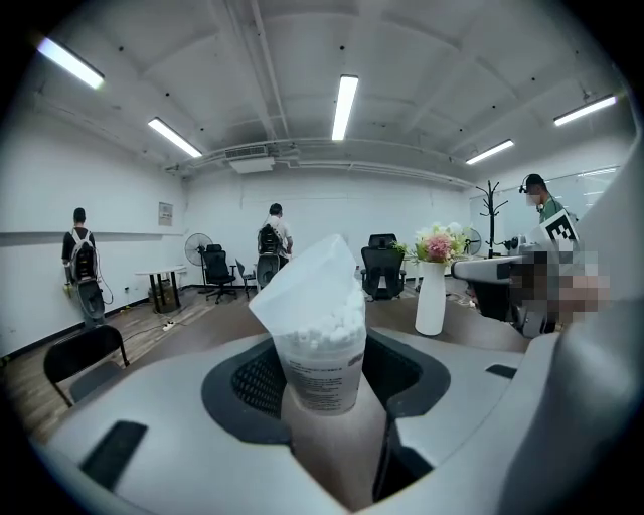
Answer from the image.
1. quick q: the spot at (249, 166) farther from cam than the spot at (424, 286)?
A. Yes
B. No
A
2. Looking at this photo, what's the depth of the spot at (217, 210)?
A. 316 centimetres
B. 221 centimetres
A
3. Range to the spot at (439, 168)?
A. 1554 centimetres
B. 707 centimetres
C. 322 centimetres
C
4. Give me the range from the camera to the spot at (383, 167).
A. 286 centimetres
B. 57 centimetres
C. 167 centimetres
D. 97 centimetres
A
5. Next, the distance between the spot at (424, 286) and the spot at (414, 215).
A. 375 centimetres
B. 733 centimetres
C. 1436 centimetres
A
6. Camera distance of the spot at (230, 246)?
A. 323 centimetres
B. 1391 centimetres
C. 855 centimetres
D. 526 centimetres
A
